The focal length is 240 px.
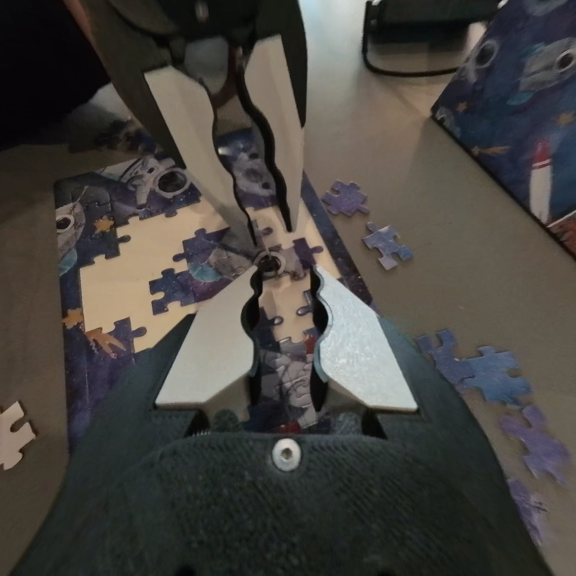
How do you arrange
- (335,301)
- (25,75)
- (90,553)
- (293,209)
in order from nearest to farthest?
1. (90,553)
2. (335,301)
3. (293,209)
4. (25,75)

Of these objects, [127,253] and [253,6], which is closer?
[253,6]

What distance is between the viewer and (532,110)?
0.590 ft

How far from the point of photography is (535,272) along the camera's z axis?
181 millimetres

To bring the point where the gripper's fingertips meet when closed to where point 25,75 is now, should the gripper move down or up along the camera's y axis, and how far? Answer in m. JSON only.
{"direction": "up", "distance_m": 0.151}

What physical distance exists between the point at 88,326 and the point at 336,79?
0.33 meters

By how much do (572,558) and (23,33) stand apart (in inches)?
18.12

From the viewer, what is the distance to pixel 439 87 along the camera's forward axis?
25.5cm

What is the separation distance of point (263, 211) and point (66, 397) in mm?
190

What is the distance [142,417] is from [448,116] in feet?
1.03

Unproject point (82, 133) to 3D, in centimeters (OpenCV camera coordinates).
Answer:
(-20.4, -15.4, 24.0)

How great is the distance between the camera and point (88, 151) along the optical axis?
0.759ft

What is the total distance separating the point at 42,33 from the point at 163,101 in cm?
15.0

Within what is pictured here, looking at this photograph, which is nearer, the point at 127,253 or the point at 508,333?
the point at 508,333

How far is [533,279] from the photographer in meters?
0.18

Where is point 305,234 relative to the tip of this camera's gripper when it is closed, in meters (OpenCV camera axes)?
(0.014, -0.029, 0.044)

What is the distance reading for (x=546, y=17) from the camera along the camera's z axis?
162mm

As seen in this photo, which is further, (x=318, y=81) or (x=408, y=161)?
(x=318, y=81)

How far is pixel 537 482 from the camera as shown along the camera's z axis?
137 millimetres

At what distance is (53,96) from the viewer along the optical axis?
210 mm

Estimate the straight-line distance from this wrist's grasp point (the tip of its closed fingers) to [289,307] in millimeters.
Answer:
37

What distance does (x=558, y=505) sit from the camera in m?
0.13

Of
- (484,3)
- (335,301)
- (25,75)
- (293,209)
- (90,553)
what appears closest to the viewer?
(90,553)

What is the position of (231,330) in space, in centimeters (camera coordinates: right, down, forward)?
(-2.0, 1.5, 8.6)

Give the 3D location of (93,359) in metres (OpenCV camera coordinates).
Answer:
(-0.133, 0.049, 0.165)

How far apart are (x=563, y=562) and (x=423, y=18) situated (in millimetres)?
441

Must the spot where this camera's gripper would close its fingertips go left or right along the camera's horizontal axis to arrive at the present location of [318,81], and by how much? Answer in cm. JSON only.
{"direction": "right", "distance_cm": 3.3}
